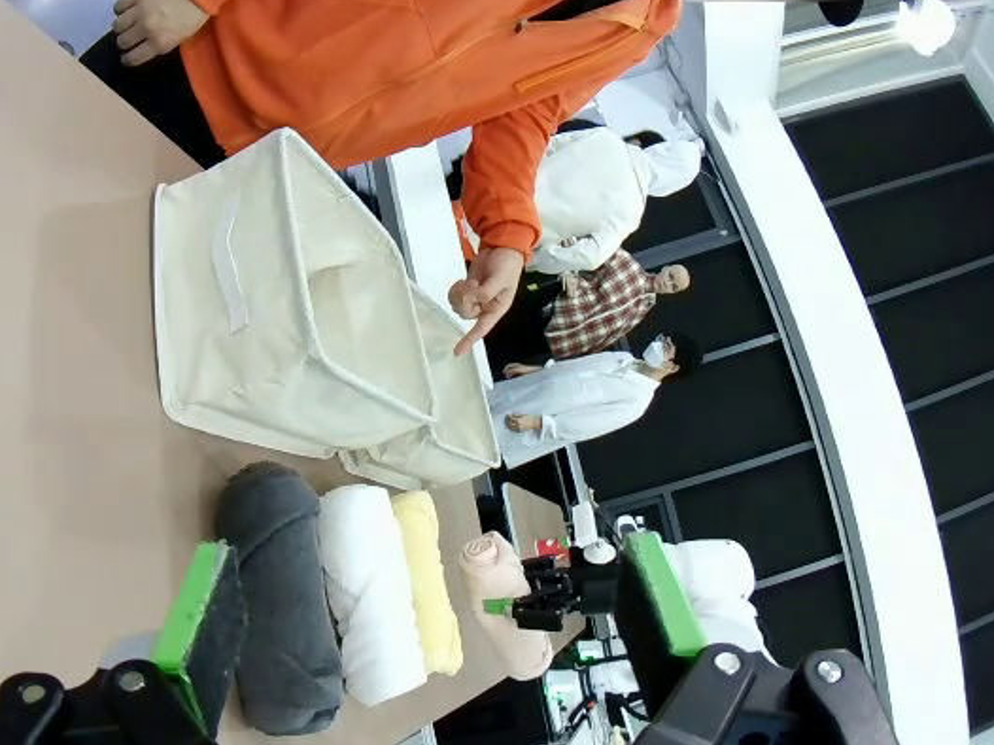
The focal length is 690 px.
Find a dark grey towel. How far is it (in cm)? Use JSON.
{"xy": [290, 666], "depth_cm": 44.9}
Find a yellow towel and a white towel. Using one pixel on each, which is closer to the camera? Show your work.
Yellow towel: at (441, 619), depth ≈ 73.6 cm
White towel: at (369, 589), depth ≈ 61.9 cm
Compare the depths: 61.9 < 73.6
Closer to the camera: white towel
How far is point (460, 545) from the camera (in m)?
1.13
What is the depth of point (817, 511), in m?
3.71
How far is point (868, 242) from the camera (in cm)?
376.1
